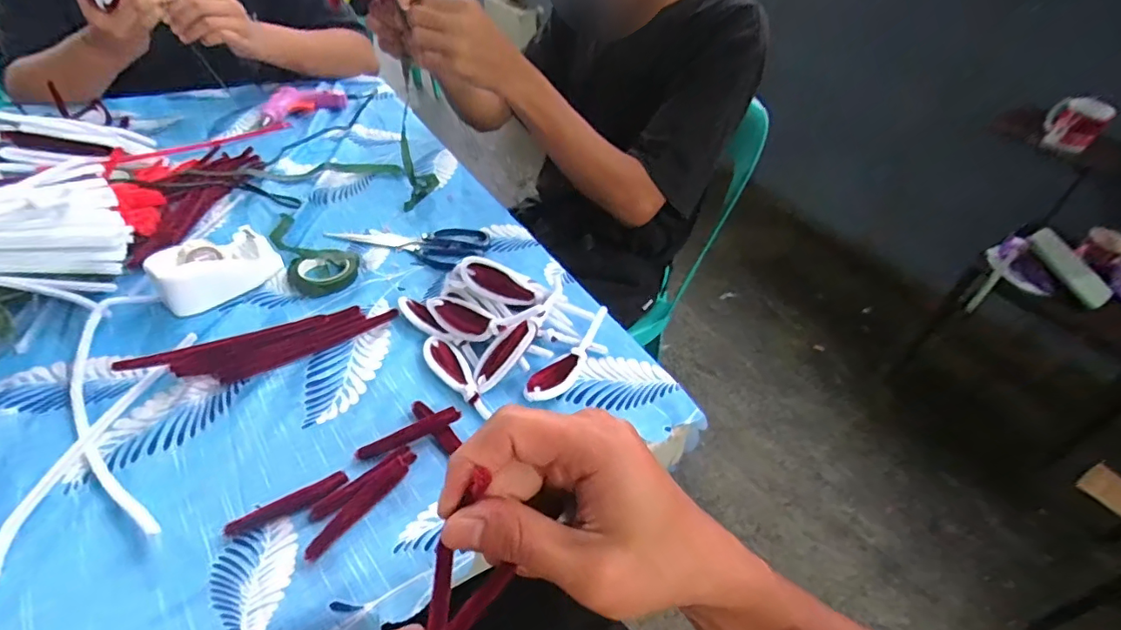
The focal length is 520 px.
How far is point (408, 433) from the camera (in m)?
0.376
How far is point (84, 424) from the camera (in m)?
0.377
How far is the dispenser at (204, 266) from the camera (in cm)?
48.7
